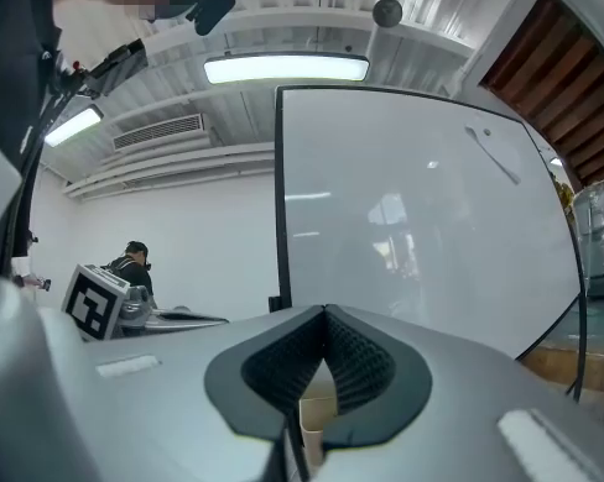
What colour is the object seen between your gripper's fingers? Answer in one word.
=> Cream
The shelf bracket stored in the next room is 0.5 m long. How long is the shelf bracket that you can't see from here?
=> 0.5 m
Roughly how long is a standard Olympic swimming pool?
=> About 50 metres
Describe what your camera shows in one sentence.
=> A wide-angle view over dark gripper fingers shows a large whiteboard, a person in a black cap, a black-and-white square marker, and a white room with bright ceiling lights.
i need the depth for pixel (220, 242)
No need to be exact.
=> Roughly 86 in
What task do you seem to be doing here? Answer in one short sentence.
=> You seem to be handling a pale, cream-coloured object with the gripper, though the exact task isn't clear.
